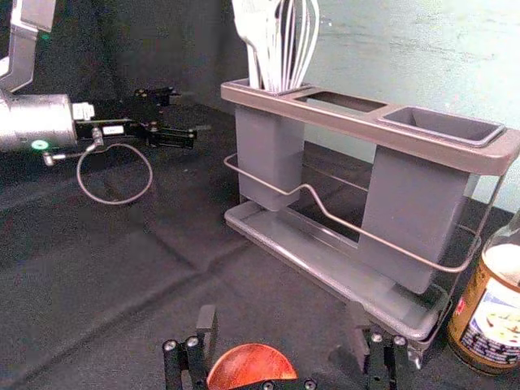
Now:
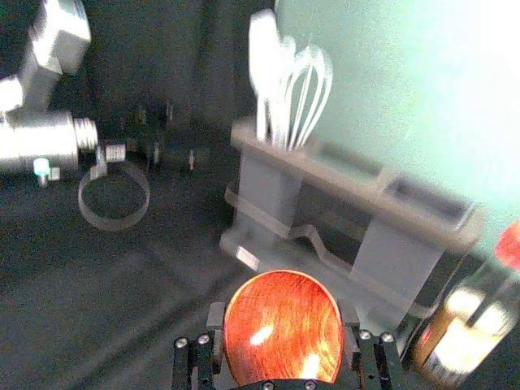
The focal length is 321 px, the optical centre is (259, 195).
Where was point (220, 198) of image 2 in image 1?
[233, 178]
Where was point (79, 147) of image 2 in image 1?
[76, 127]
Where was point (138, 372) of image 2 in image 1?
[125, 346]
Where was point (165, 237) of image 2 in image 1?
[170, 216]
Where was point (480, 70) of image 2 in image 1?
out of view
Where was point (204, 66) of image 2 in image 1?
[225, 60]
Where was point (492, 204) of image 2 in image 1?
out of view
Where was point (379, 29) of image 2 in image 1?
out of view
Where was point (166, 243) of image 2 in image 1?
[170, 221]
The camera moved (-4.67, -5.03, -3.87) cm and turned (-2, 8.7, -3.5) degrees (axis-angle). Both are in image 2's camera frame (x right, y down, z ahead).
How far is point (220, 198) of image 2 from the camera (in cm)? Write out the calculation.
Same point in image 1: (233, 178)
Lens distortion: small
With the camera's turn undone = (233, 178) rotated by (2, -8.7, 3.5) degrees = (184, 163)
Parallax in x = 184 - 220 = -36 px
Pixels from centre = 184 - 259 = -75 px
Depth = (focal length × move right - pixels from centre × move ahead) / parallax = (321 × (-4.67) - (-75) × (-3.87)) / (-36) = (-1499.07 - 290.25) / (-36) = -1789.32 / (-36) = 49.7 cm
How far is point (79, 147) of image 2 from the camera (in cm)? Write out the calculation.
Same point in image 1: (76, 127)
Lens distortion: small
With the camera's turn undone = (76, 127) rotated by (2, -8.7, 3.5) degrees = (8, 93)
Parallax in x = 8 - 79 = -71 px
Pixels from centre = 8 - 259 = -251 px
Depth = (focal length × move right - pixels from centre × move ahead) / parallax = (321 × (-4.67) - (-251) × (-3.87)) / (-71) = (-1499.07 - 971.37) / (-71) = -2470.44 / (-71) = 34.8 cm
